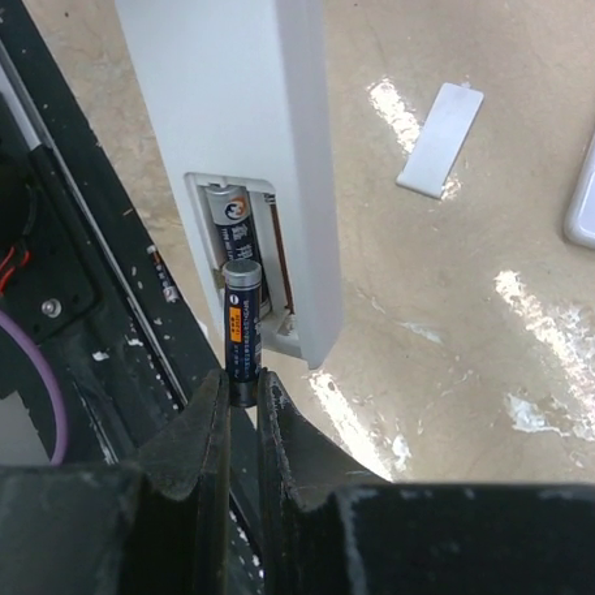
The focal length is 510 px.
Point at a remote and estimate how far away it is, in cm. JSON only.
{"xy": [240, 145], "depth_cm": 10.5}
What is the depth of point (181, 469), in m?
0.078
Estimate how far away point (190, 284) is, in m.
0.340
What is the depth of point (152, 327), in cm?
35.6
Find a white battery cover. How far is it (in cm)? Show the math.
Position in the image: (442, 137)
Edges: (417, 192), (464, 84)
Size in the image = sqrt((464 - 417)^2 + (192 - 84)^2) = 118 px
True size: about 6.4 cm
Depth = focal length * true size / size in the image = 510 * 6.4 / 118 = 27.7 cm
